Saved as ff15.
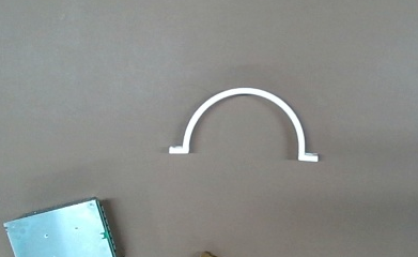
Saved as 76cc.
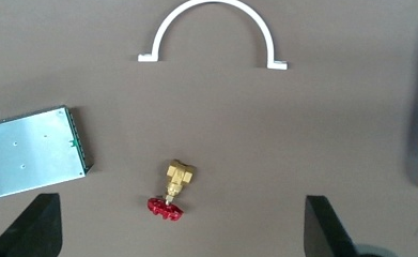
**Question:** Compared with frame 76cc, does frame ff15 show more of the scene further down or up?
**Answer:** Up

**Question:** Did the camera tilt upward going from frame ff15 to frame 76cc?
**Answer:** No

